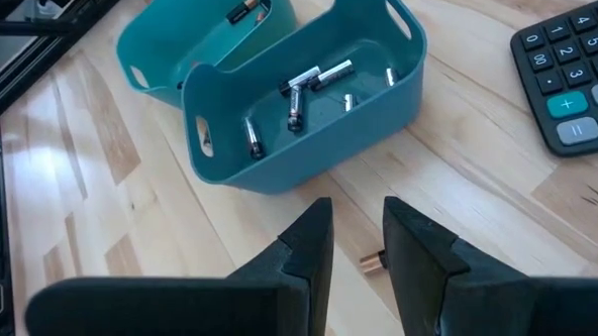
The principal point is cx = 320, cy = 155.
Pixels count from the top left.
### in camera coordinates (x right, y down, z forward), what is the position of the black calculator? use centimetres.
(18.7, -7.8, 23.9)

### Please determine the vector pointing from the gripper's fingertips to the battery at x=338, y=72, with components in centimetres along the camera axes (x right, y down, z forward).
(0.5, -10.5, 22.1)

